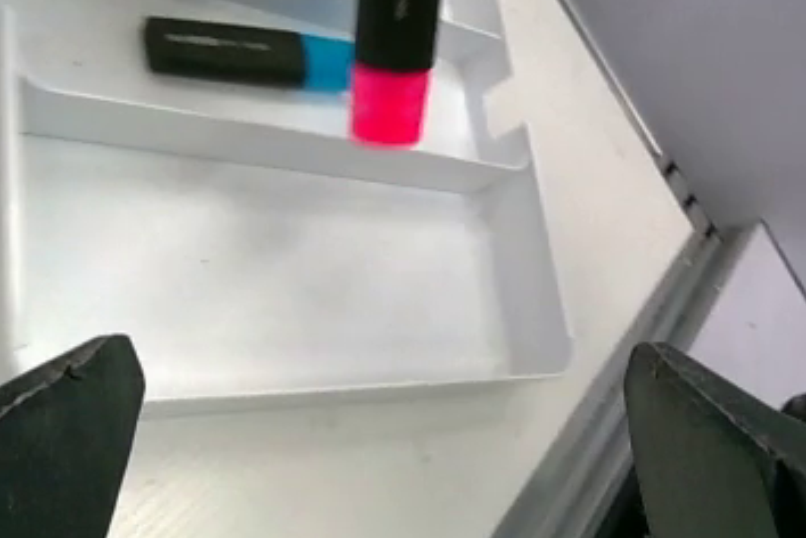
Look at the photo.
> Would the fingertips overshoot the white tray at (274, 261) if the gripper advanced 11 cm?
no
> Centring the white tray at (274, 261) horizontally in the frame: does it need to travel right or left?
right
